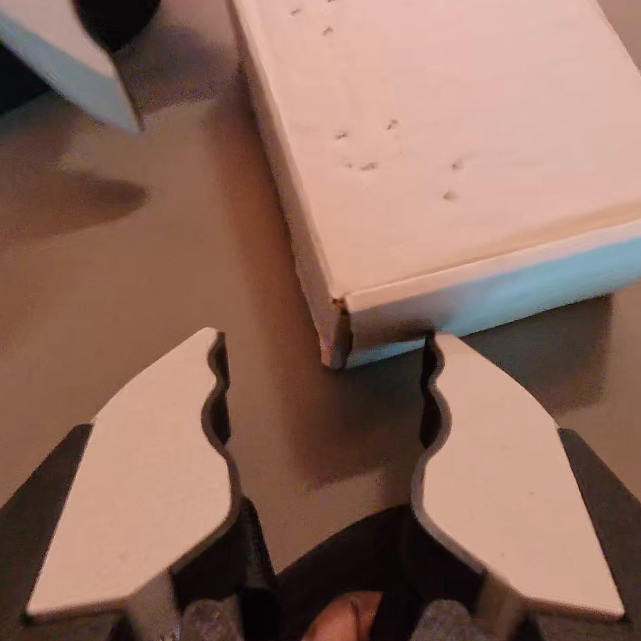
Q1. depth from camera for the spot at pixel (239, 404)
[centimeters]
A1. 16.1 centimeters

Q2. depth from camera for the spot at pixel (437, 150)
[centimeters]
A2. 13.0 centimeters

Q3. depth from camera for the spot at pixel (362, 431)
[centimeters]
A3. 15.6 centimeters

Q4. depth from camera for the spot at pixel (258, 318)
[centimeters]
A4. 17.2 centimeters

Q5. depth from camera for the spot at pixel (418, 218)
[centimeters]
A5. 12.3 centimeters

Q6. depth from camera for the spot at pixel (350, 621)
[centimeters]
A6. 12.7 centimeters

Q7. Measure how far the spot at pixel (350, 621) and the spot at pixel (307, 237) are from each other. [centimeters]
A7. 11.0 centimeters

Q8. Report the depth value at the spot at pixel (307, 237). [centimeters]
A8. 12.8 centimeters

